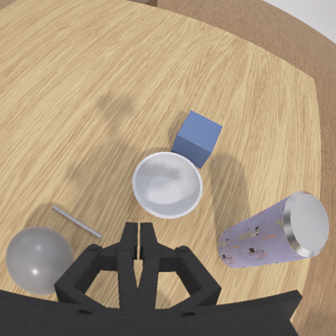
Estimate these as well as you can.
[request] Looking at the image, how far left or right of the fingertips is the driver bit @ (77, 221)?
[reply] It's 72 mm to the left.
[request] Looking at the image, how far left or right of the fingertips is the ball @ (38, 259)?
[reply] It's 86 mm to the left.
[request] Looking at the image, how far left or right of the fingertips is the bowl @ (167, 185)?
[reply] It's 34 mm to the right.
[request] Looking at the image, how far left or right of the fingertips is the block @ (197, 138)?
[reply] It's 68 mm to the right.
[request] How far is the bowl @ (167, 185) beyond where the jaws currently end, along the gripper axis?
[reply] Still 139 mm.
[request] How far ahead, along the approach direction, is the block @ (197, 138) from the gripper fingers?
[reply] 136 mm forward.
